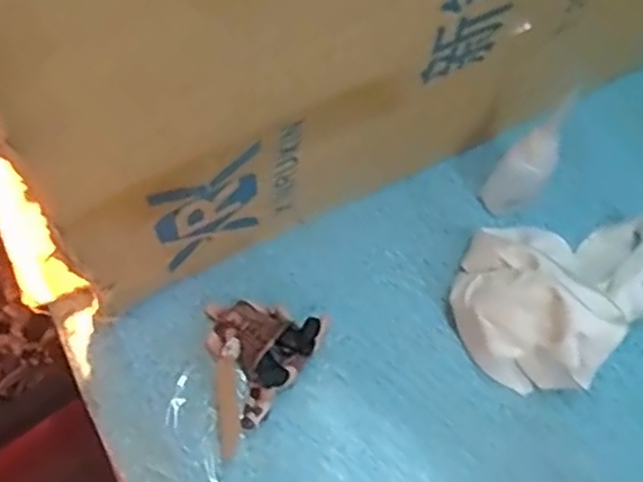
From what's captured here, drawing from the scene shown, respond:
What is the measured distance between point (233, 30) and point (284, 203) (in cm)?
14.4

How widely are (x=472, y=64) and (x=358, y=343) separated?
0.148 m

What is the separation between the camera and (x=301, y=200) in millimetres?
357

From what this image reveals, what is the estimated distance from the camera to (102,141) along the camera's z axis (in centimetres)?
21.7

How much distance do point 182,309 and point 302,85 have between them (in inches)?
6.10

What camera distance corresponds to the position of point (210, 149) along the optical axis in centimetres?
26.0

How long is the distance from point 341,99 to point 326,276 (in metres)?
0.119

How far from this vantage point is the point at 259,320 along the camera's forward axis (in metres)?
0.341

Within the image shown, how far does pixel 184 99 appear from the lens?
0.225m

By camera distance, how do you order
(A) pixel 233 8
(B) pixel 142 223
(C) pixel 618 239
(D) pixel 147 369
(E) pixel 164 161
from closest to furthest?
(A) pixel 233 8 < (E) pixel 164 161 < (B) pixel 142 223 < (D) pixel 147 369 < (C) pixel 618 239

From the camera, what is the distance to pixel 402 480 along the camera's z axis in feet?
1.089

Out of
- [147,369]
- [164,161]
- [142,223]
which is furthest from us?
[147,369]

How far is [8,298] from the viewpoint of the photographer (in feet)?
2.005

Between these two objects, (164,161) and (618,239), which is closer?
(164,161)

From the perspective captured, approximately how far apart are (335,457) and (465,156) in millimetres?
188

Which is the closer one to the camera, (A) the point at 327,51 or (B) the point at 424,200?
(A) the point at 327,51

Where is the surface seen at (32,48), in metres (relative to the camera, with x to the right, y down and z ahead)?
(-0.073, -0.049, 0.179)

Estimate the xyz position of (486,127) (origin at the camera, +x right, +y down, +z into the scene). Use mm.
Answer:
(94, -65, 400)

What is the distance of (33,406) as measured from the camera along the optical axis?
0.573 meters

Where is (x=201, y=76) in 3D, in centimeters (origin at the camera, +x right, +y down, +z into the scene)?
(-3.8, -5.2, 22.1)

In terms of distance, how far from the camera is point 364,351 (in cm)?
35.9

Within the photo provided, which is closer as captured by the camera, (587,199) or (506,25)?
(506,25)

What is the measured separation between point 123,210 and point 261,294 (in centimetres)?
12.4
